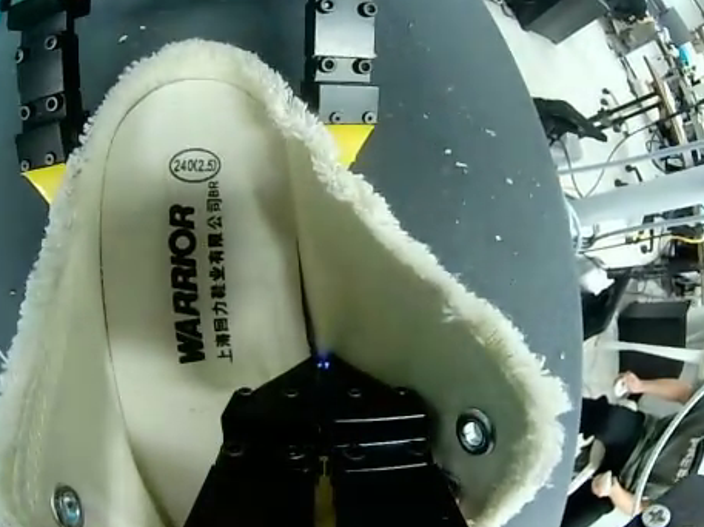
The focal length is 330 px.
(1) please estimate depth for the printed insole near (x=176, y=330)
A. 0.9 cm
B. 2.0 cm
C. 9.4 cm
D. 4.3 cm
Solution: C.
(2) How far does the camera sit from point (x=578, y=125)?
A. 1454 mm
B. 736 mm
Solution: B.
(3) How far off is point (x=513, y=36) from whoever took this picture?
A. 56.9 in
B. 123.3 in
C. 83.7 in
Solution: A.
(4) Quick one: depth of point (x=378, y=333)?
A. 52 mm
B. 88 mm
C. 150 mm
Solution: B.
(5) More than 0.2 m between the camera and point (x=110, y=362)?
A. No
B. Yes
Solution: A.
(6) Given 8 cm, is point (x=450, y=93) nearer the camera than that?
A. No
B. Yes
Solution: A.
